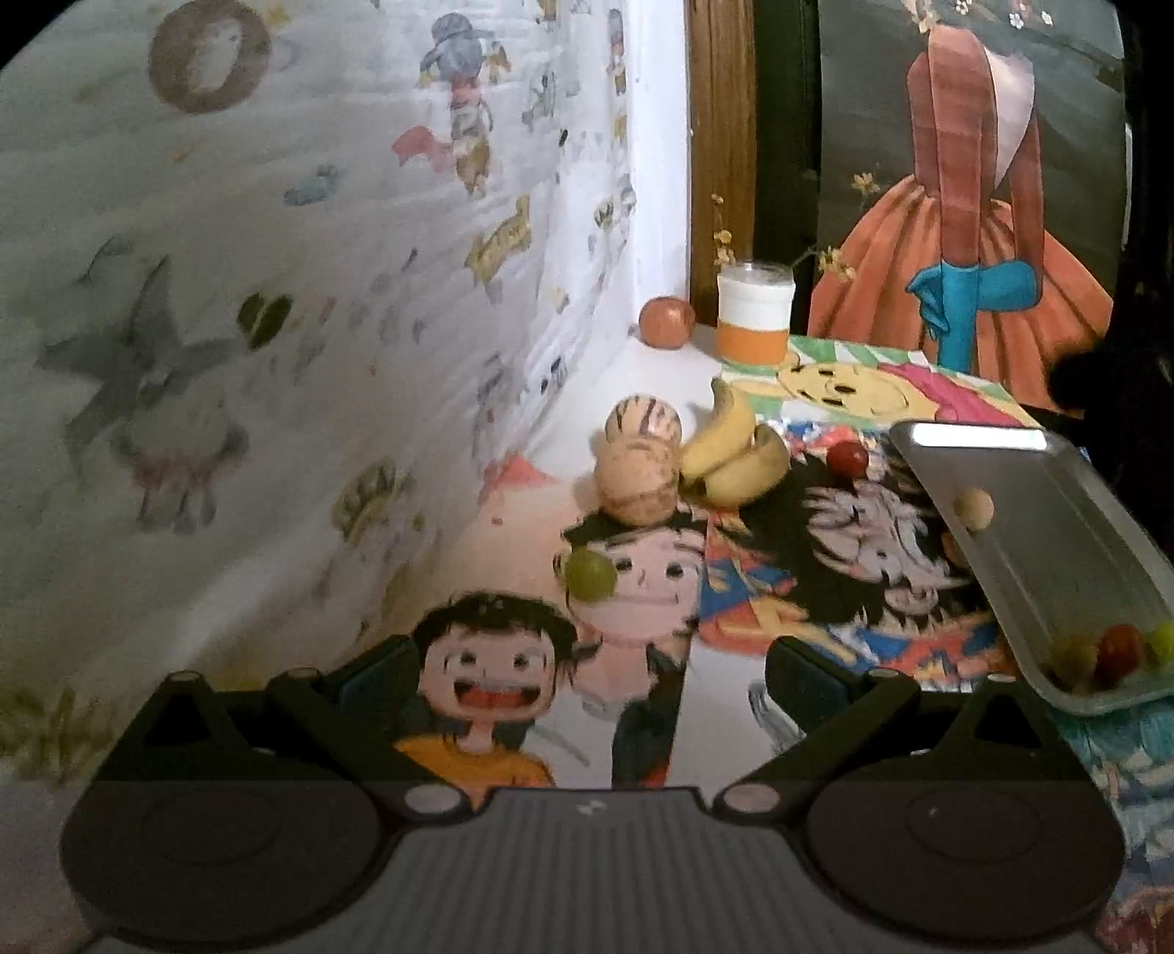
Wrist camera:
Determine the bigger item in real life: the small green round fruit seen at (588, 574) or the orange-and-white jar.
orange-and-white jar
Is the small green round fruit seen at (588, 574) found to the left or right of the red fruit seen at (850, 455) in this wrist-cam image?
left
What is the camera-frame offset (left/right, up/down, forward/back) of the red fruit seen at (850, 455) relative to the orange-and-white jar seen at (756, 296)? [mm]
15 right, 178 down, 154 back
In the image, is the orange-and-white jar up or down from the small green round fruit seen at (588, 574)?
up
